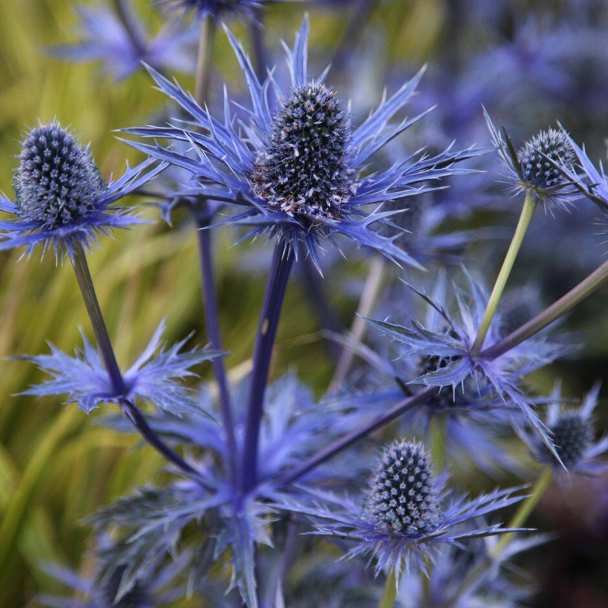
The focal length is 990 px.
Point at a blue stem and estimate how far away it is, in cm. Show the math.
Location: (216, 338)
Opposite edges: (198, 218), (235, 478)
Apparent size = √((235 - 198)² + (478 - 218)²) = 263 px
True size ≈ 7.3 cm
Distance from the camera = focal length · true size / apparent size = 990 · 7.3 / 263 = 27.5 cm
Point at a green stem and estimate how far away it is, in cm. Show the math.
Location: (506, 270)
Opposite edges: (475, 351), (533, 196)
Apparent size = √((533 - 475)² + (351 - 196)²) = 165 px
True size ≈ 3.8 cm
Distance from the camera = focal length · true size / apparent size = 990 · 3.8 / 165 = 22.8 cm
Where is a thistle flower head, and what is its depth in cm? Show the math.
Location: (300, 158)
Opposite edges: (127, 130), (432, 189)
Apparent size = √((432 - 127)² + (189 - 130)²) = 311 px
True size ≈ 7.0 cm
Distance from the camera = focal length · true size / apparent size = 990 · 7.0 / 311 = 22.3 cm
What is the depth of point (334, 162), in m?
0.224
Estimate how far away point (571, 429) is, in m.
0.263
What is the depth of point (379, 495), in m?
0.232
